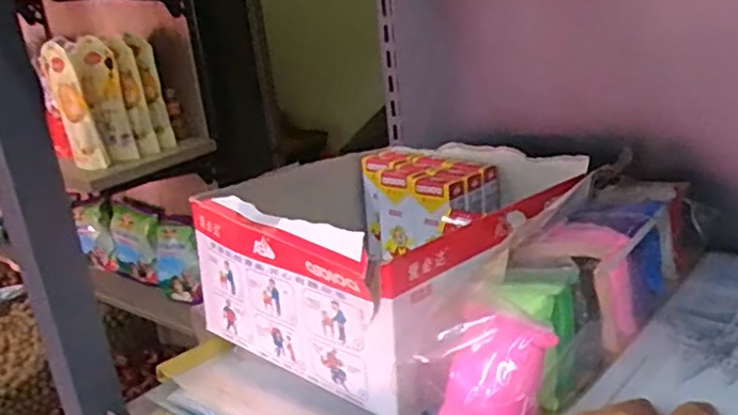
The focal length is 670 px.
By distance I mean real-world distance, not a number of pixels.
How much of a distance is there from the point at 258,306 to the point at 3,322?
69.51 inches

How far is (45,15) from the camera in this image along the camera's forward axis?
1.50 meters

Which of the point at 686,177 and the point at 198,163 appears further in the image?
the point at 198,163

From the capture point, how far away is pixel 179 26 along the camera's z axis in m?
1.28

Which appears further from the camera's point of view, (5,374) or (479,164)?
(5,374)

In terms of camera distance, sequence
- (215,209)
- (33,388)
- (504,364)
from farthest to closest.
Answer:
1. (33,388)
2. (215,209)
3. (504,364)

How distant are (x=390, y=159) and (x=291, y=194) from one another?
8.9 centimetres

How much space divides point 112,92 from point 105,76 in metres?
0.03

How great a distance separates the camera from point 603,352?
0.39 meters

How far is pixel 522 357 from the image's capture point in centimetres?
32.6

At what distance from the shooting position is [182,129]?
1.42 meters

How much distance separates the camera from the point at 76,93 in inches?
48.13

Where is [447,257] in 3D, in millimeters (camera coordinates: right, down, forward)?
(44, 28, 373)

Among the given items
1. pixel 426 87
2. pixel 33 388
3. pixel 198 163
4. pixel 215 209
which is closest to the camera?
pixel 215 209

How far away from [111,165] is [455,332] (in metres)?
1.15

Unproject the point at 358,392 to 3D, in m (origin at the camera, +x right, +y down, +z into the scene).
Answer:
(-0.006, 0.105, 0.377)

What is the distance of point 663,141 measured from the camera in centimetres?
51.2

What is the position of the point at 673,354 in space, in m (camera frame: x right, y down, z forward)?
(0.176, 0.085, 0.377)

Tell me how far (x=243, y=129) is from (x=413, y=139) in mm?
1084

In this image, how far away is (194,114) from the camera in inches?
56.01

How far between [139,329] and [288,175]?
1284 mm

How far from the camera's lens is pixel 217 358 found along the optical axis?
1.561 ft

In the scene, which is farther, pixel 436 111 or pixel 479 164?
pixel 436 111
